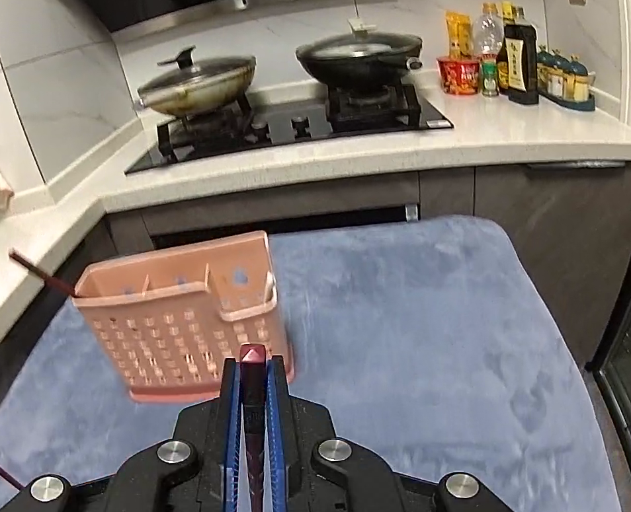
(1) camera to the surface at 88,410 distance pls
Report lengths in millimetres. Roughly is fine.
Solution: 394mm.
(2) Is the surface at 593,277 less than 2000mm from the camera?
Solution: Yes.
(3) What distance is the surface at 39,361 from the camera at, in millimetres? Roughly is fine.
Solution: 467mm.
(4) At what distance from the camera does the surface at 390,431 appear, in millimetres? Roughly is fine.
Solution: 346mm.
